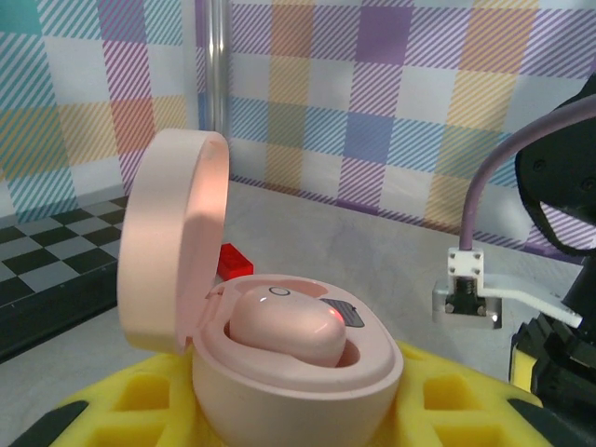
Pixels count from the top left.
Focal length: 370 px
Which has the lower depth value, the open pink charging case at (298, 368) or point (567, 128)?
=> The open pink charging case at (298, 368)
Out of point (579, 148) and point (22, 32), which is closer in?
=> Point (579, 148)
From the camera's point of view, which is nearer: point (472, 209) or point (221, 47)?
=> Point (472, 209)
Compare the depth of point (458, 318) and point (524, 160). Which is farther?
=> Point (458, 318)
distance from the open pink charging case at (298, 368) to point (22, 32), in cm?
=> 58.3 centimetres
Now find how far point (221, 47) is from point (567, 128). (in cm)
=> 71.3 centimetres
Straight-line distance, point (524, 160) to point (472, 209), in cm?
=> 3.5 centimetres
